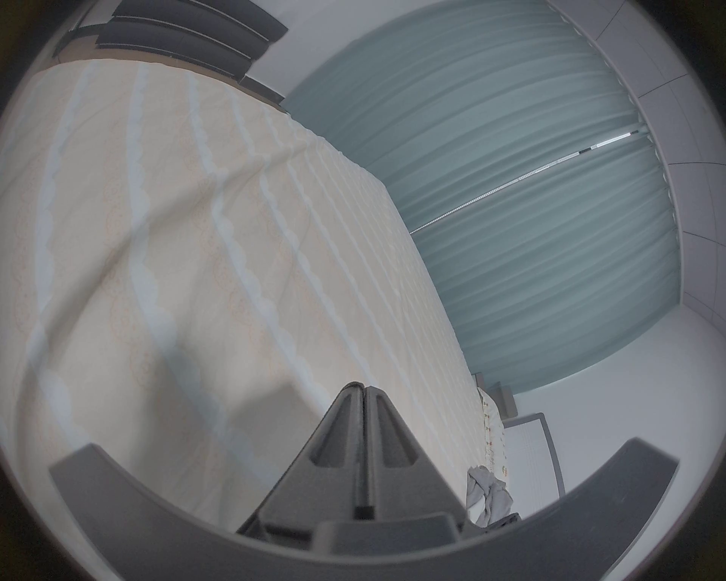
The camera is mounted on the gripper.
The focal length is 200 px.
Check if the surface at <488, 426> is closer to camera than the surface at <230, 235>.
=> nope
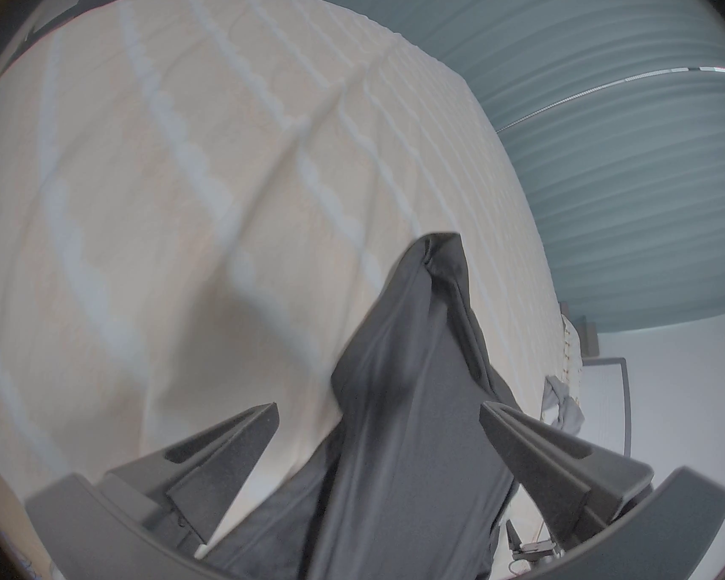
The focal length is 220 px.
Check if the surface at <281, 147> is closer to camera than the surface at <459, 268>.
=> yep
